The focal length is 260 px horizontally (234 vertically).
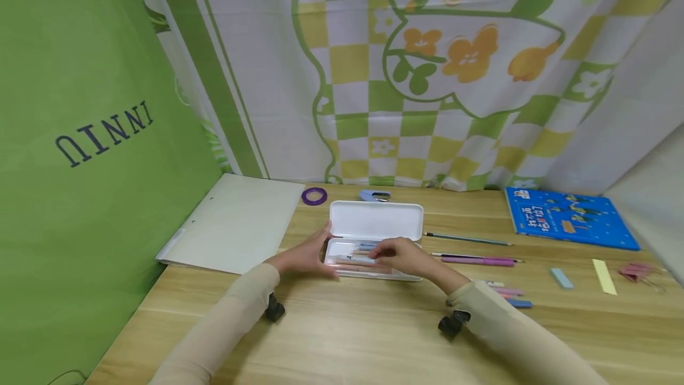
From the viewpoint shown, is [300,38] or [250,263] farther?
[250,263]

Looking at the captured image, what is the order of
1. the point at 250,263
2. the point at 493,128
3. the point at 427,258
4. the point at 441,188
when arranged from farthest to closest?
the point at 441,188 → the point at 250,263 → the point at 493,128 → the point at 427,258

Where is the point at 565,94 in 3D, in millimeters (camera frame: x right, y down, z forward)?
(427, -204, 484)

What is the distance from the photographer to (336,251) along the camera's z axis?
558 millimetres

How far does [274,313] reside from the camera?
0.44m

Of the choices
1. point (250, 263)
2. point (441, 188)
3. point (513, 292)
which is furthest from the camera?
point (441, 188)

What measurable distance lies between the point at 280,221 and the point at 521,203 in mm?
596

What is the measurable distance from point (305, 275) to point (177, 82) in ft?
1.71

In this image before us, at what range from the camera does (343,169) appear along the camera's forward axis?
691 millimetres

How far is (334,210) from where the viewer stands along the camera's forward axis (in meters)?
0.58

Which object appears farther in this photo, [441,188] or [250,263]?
[441,188]

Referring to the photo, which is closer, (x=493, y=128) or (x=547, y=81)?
(x=547, y=81)

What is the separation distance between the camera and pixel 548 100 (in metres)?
0.49

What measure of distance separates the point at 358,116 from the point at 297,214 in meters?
0.30

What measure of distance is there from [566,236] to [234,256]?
0.73 metres

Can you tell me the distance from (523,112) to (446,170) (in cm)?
20.7

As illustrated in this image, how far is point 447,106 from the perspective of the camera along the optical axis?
0.53 m

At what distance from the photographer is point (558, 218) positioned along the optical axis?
58.8 cm

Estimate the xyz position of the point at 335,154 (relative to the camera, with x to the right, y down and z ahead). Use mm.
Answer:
(-6, -106, 647)

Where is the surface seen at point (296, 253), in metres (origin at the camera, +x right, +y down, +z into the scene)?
(-0.078, 0.127, 0.483)

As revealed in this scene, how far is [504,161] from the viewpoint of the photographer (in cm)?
63.9

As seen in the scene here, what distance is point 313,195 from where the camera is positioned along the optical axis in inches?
27.33

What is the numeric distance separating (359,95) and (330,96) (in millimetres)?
60
